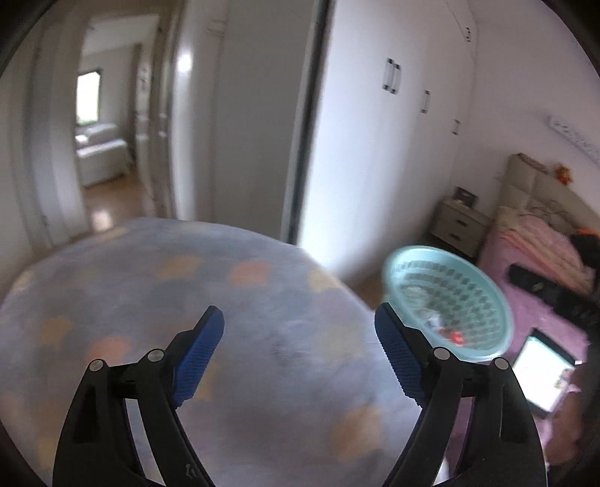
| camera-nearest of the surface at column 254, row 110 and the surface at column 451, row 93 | the surface at column 254, row 110 |
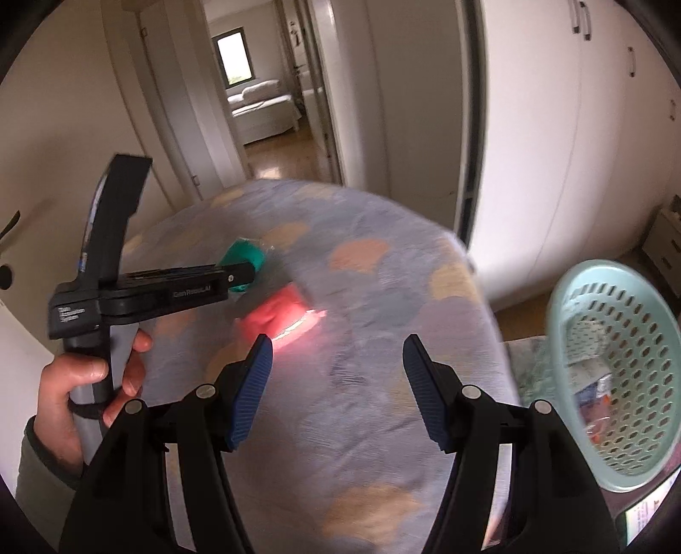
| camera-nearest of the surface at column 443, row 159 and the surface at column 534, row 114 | the surface at column 534, row 114 |
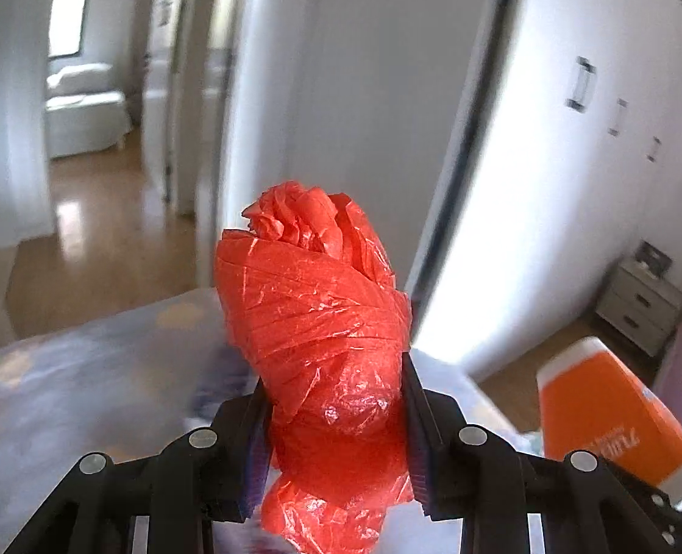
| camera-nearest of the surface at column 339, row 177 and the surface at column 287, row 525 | the surface at column 287, row 525 |
